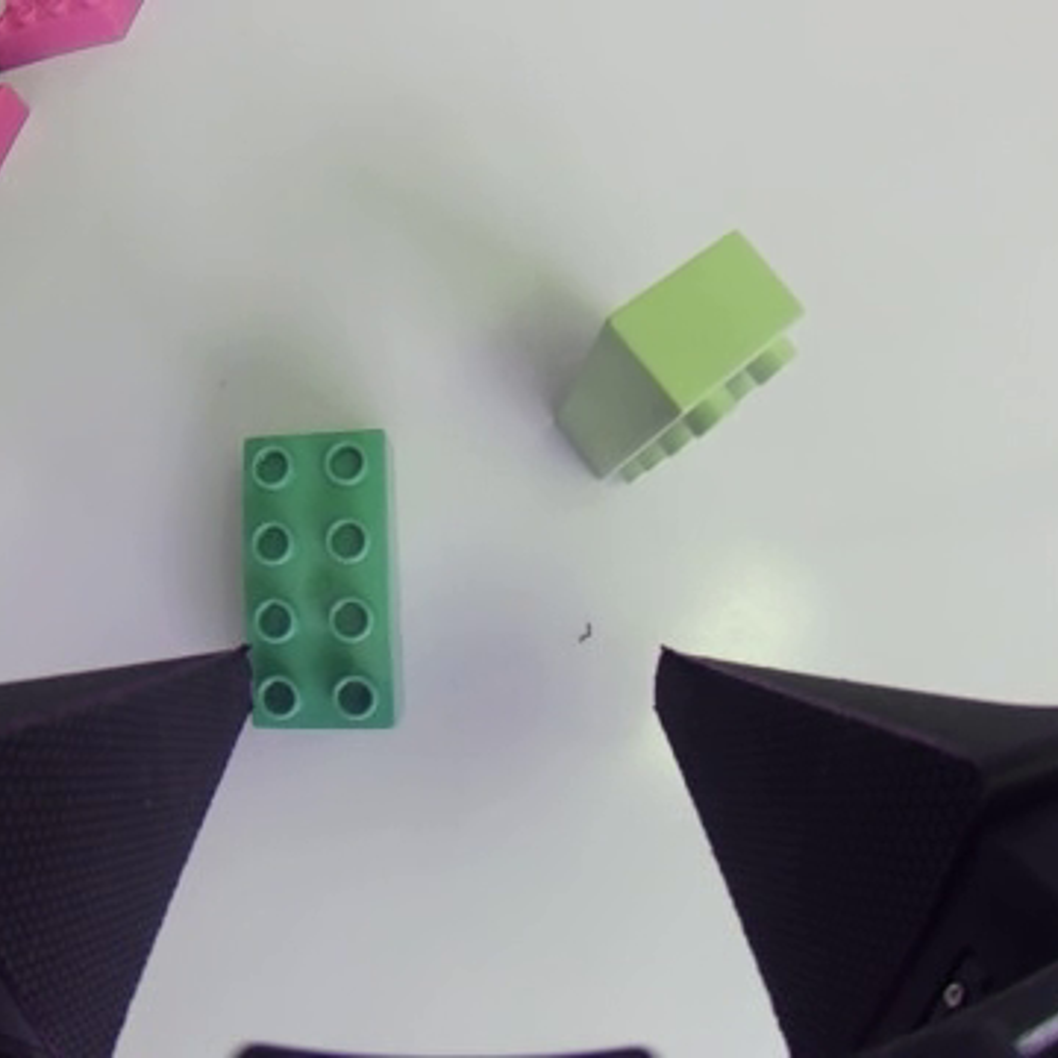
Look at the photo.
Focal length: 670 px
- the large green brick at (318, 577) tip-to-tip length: 6.1 cm.
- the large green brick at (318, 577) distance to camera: 13.4 cm.
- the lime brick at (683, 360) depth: 9.7 cm.
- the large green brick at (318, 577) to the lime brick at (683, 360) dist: 8.2 cm.
